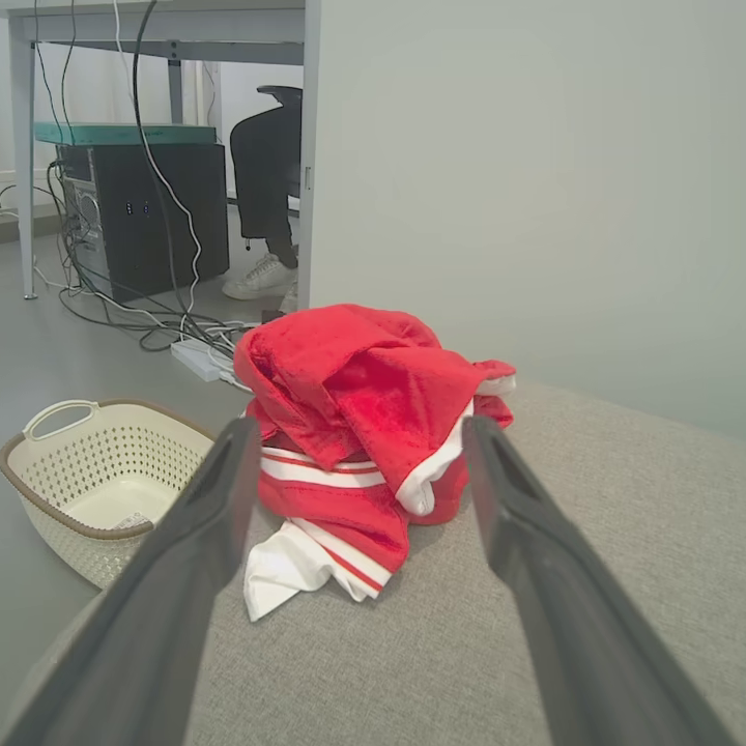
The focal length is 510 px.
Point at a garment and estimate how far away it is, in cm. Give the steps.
Location: (268, 133)
Opposite edges: (265, 111), (265, 240)
Span in the image = 240 - 111 = 129 px
Actual span ≈ 38.8 cm
Distance from the camera = focal length · actual span / span in the image = 510 · 38.8 / 129 = 153.4 cm
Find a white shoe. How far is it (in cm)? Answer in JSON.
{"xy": [268, 281], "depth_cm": 180.8}
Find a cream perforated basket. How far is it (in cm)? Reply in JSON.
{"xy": [97, 472], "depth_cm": 86.0}
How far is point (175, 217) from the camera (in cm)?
168.1
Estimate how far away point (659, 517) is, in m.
0.334
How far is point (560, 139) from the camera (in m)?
0.676
